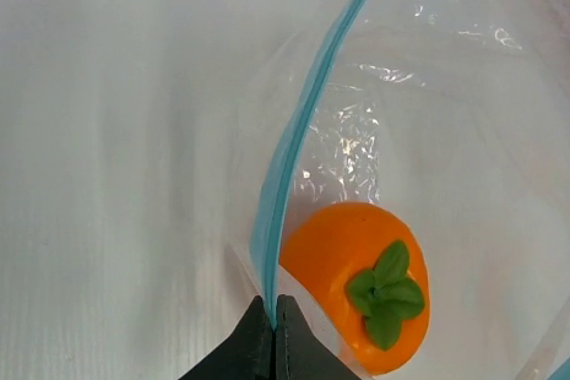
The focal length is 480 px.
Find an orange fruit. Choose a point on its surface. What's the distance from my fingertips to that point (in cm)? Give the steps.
Where the fingertips would meet: at (274, 309), depth ≈ 14.9 cm
Orange fruit: at (356, 258), depth ≈ 21.2 cm
Forward = object depth − fingertip depth = 21.2 − 14.9 = 6.3 cm
Right of the fingertips ≈ 3.7 cm
Down from the fingertips ≈ -1.4 cm
Total distance = √(forward² + right² + down²) = √(6.3² + 3.7² + (-1.4)²) = 7.4 cm
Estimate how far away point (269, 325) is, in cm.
11.6
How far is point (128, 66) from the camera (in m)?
0.215
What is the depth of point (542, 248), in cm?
38.2
